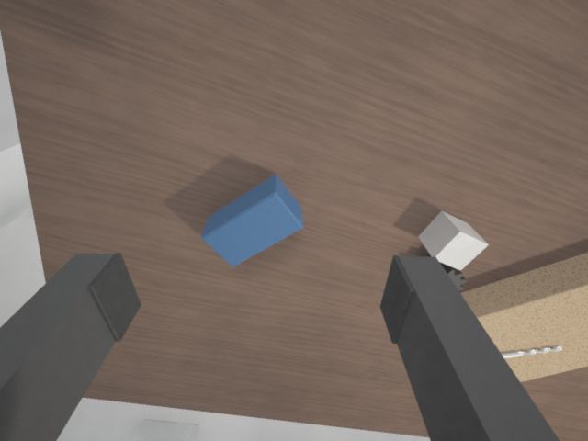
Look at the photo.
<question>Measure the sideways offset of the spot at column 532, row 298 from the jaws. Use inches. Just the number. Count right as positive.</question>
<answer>8.5</answer>
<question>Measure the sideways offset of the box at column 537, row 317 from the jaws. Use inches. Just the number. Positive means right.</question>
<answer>9.1</answer>
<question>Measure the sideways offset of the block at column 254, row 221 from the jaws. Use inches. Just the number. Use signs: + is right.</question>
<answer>-0.6</answer>
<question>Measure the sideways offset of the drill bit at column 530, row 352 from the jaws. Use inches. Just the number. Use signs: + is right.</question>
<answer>9.6</answer>
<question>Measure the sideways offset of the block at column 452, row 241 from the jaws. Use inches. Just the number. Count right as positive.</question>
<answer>4.9</answer>
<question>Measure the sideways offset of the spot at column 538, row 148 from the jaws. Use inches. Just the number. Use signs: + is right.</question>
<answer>7.1</answer>
